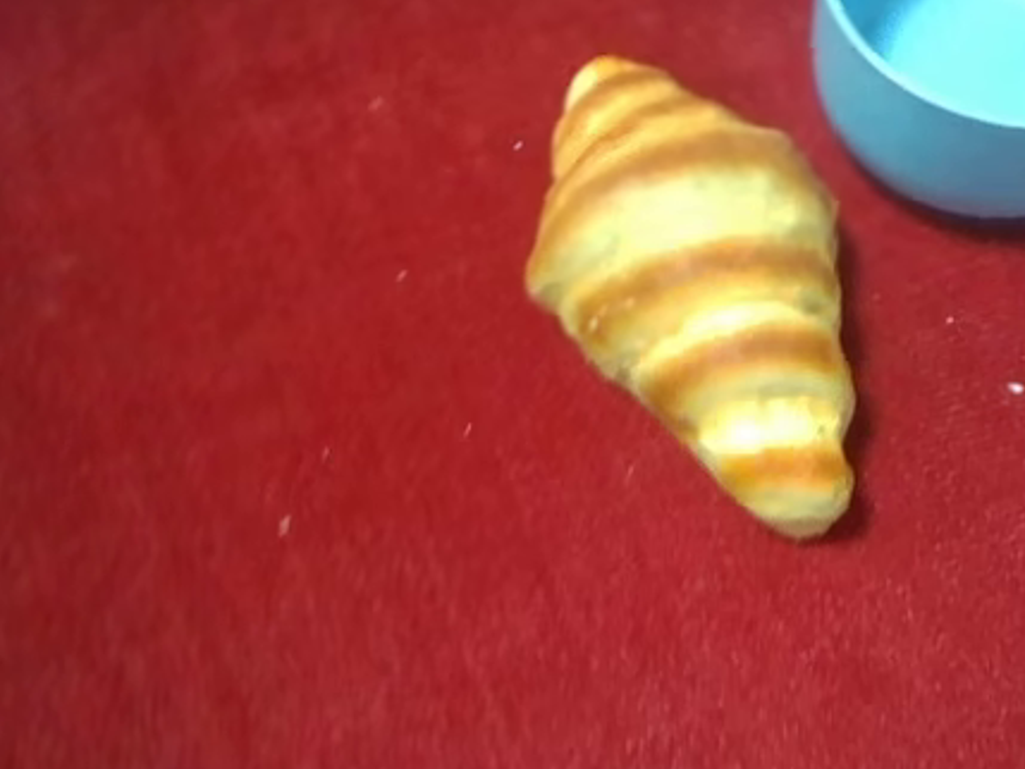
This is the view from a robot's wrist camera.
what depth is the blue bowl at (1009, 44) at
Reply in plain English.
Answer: The estimated depth of the blue bowl at (1009, 44) from the camera is 41.6 cm.
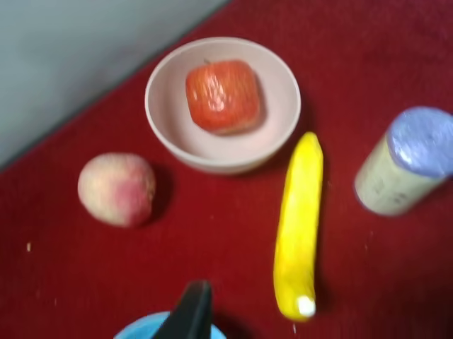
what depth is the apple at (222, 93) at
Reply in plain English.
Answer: The estimated depth of the apple at (222, 93) from the camera is 40.2 cm.
